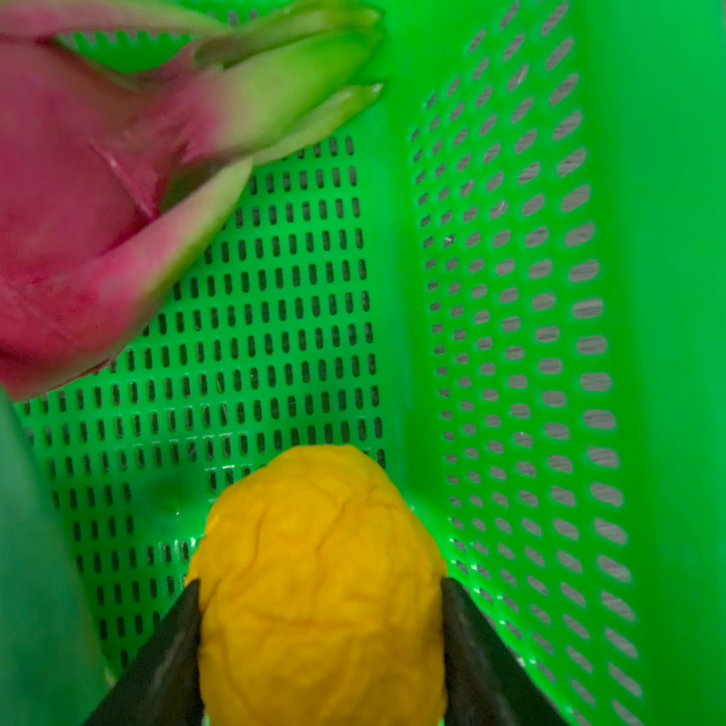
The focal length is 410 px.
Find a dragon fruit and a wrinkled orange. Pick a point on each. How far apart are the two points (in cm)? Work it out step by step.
Dragon fruit: at (4, 190), depth ≈ 8.0 cm
Wrinkled orange: at (319, 565), depth ≈ 7.6 cm
Gap in the image plane ≈ 9.2 cm
Depth gap = 8.0 − 7.6 = 0.4 cm
Total distance = √(gap in the image plane² + depth gap²) = √(9.2² + 0.4²) = 9.2 cm
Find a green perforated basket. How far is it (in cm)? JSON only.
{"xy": [467, 296], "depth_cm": 12.7}
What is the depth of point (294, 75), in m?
0.12
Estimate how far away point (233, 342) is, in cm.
16.0
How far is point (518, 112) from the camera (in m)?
0.10
